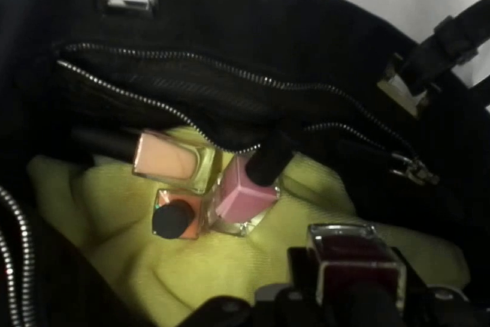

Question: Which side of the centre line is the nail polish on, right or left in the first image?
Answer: left

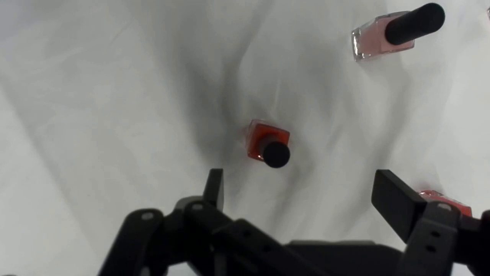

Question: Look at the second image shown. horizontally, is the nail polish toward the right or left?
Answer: right

